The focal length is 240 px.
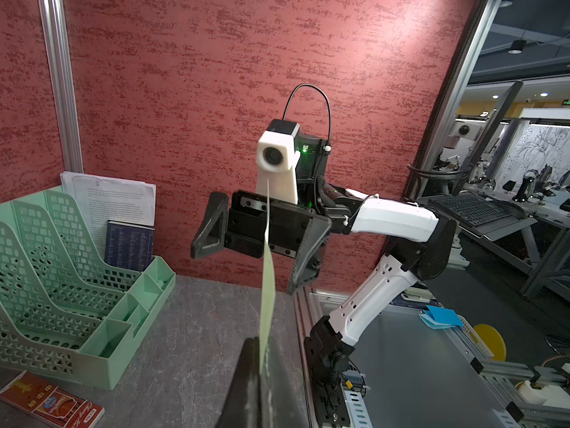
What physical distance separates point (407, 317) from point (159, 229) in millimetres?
896

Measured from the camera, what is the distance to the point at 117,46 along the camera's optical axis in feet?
1.88

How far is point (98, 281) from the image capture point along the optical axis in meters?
0.65

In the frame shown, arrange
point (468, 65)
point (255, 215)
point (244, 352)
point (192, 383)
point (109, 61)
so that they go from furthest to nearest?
point (468, 65)
point (109, 61)
point (192, 383)
point (255, 215)
point (244, 352)

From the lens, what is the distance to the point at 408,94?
694mm

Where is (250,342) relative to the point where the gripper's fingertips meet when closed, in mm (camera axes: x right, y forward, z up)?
(-3, -6, 5)

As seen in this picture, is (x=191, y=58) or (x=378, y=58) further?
(x=378, y=58)

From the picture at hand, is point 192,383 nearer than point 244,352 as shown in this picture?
No

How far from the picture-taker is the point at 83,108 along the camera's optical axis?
0.61 meters

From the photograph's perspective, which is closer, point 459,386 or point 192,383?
point 192,383

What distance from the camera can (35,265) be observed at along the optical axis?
1.749ft

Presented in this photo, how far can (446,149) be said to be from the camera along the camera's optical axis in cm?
74.8

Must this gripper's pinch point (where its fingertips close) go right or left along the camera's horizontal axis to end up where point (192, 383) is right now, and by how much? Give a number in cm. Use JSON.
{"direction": "left", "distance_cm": 19.7}

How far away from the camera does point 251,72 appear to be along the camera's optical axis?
0.63 m

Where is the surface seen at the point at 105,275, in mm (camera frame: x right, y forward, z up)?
(-520, 643, -166)

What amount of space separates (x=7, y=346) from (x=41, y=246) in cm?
20.7

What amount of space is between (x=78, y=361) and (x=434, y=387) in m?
0.83

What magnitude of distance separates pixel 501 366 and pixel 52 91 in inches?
55.94

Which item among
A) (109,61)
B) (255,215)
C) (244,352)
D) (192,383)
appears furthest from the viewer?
(109,61)

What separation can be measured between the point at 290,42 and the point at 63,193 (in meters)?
0.68

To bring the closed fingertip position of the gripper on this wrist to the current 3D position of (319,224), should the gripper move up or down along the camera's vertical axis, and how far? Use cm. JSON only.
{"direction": "up", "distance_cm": 4.0}

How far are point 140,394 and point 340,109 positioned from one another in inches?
31.45

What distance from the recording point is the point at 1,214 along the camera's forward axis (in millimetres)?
461

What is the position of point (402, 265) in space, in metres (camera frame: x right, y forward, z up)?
(0.226, 0.496, -0.095)

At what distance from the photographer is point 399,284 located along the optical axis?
1.655 ft

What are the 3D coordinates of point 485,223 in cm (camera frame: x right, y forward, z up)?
(53.4, 70.7, -2.4)

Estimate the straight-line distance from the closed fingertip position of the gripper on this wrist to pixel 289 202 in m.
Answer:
0.20
